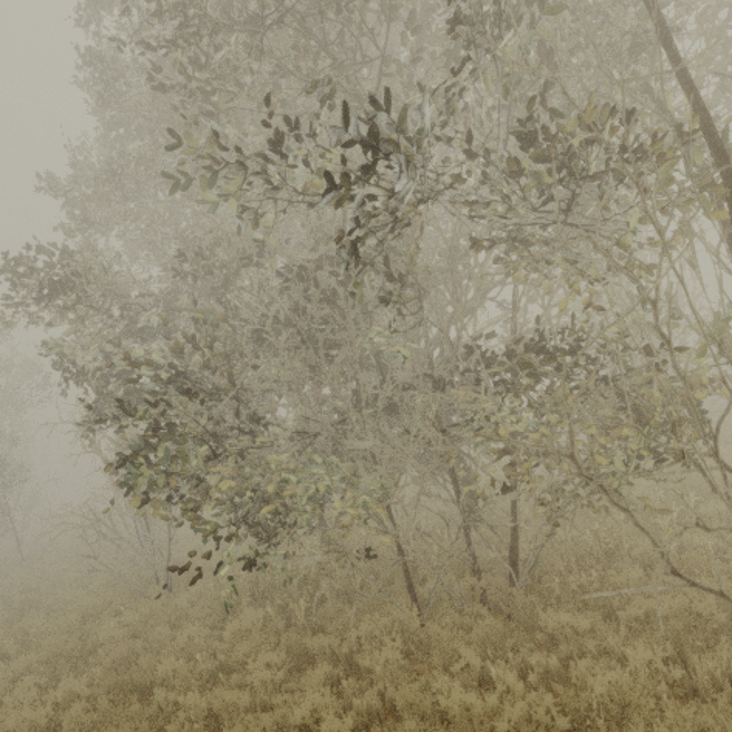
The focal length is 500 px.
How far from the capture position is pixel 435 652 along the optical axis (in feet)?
19.4

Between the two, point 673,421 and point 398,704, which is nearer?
point 673,421

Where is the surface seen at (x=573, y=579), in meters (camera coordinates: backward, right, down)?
(-6.70, 2.79, 2.93)

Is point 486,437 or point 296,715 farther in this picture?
point 296,715

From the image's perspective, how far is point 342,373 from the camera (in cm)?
931

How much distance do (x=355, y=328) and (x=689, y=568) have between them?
5.82m

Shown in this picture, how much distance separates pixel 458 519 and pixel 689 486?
5.25m

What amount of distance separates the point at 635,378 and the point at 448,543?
519 cm

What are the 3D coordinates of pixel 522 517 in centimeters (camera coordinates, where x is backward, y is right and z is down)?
(-1079, 336, 335)

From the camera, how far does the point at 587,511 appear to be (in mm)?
10896

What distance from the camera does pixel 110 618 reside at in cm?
980

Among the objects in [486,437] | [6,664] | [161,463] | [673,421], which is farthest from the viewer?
[6,664]

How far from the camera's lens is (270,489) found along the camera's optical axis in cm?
636

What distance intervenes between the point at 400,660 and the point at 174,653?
440 cm

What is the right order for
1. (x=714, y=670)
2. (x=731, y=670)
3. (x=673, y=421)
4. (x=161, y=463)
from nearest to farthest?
(x=673, y=421)
(x=731, y=670)
(x=714, y=670)
(x=161, y=463)

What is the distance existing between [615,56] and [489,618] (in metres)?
7.99

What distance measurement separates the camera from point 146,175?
11.5m

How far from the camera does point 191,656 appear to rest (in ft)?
24.9

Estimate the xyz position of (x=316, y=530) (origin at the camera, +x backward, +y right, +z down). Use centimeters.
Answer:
(-816, -86, 281)

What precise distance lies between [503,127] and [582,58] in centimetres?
137

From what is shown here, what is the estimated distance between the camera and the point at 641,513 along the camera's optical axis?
9.65 metres

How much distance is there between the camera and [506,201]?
4819 mm

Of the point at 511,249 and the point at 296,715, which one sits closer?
the point at 296,715
